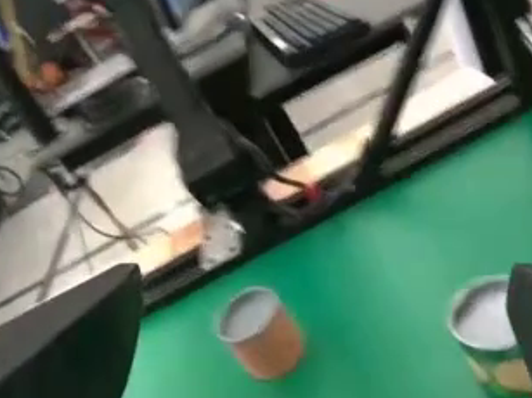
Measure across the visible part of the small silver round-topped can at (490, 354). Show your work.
Physical size: about 7.8 cm
Edge pixels: (472, 281), (501, 394)
Apparent size = sqrt((501 - 472)^2 + (394 - 281)^2) = 117 px
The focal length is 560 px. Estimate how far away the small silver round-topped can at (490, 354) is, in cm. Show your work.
Depth = focal length * physical size / apparent size = 560 * 7.8 / 117 = 37.3 cm
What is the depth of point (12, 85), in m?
1.015
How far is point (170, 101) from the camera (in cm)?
61.6
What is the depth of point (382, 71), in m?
3.176
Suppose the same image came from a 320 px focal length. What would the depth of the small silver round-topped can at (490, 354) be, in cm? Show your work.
Depth = focal length * physical size / apparent size = 320 * 7.8 / 117 = 21.3 cm
